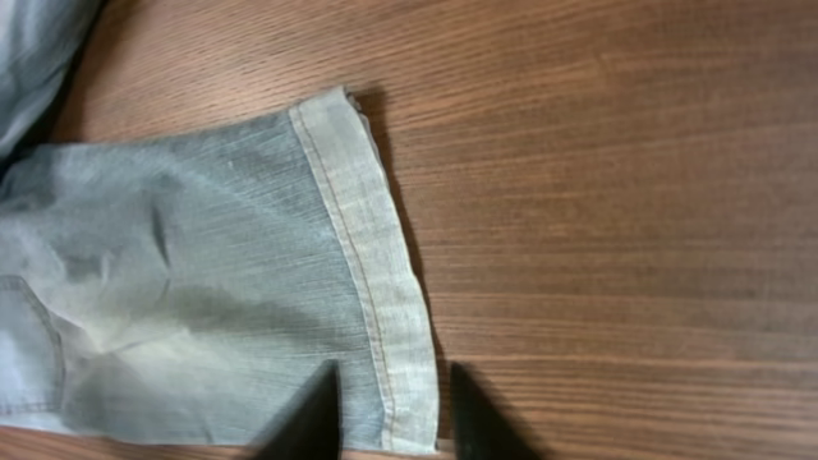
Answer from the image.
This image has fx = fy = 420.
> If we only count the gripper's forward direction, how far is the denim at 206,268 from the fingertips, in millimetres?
158 millimetres
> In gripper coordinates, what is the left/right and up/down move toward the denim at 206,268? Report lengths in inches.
Left 5.1 inches; down 2.5 inches
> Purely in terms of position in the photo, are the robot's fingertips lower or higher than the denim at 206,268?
Lower
